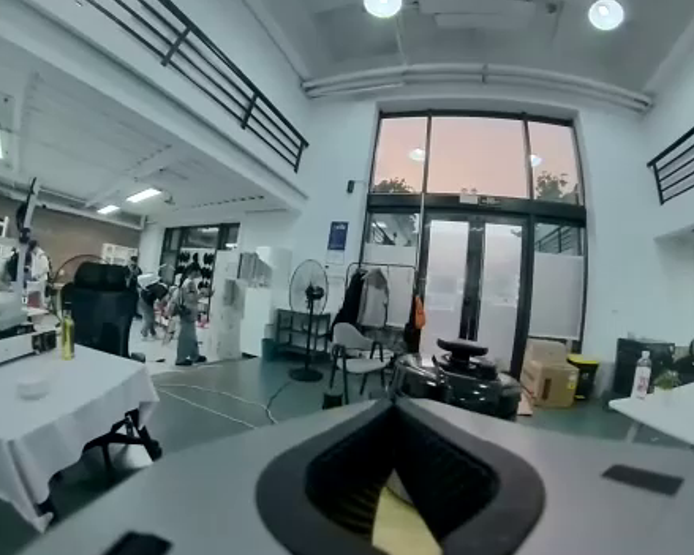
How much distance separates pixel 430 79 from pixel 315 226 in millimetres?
3166

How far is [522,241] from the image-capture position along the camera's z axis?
2.95 m

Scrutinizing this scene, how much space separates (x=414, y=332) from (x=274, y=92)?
165.41 inches

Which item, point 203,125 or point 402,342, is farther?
point 402,342

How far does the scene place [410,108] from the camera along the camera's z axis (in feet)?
12.40

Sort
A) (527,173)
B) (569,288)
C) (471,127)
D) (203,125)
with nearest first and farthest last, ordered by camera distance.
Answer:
(203,125), (569,288), (527,173), (471,127)

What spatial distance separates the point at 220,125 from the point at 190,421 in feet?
9.22

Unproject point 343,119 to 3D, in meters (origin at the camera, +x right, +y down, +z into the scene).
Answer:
(-0.140, -2.865, 3.938)

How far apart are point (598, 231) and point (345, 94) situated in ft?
15.58

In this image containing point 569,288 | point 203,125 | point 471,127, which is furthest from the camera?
point 471,127

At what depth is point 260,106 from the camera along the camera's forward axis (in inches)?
119.52

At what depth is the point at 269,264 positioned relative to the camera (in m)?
3.79

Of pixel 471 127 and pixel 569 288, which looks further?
pixel 471 127

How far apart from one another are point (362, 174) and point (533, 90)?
3331mm

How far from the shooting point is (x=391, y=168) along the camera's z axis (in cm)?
384.7

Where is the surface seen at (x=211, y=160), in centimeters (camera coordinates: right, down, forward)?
(-156.8, -130.6, 246.3)

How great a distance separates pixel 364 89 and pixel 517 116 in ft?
9.05

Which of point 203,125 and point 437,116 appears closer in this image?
point 203,125

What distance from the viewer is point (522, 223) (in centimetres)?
296.6

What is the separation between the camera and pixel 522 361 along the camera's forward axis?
275.6 cm

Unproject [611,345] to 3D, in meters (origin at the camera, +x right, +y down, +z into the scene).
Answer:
(3.572, 0.944, 2.010)

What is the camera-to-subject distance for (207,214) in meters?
4.97

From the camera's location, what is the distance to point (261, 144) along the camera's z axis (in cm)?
321.0
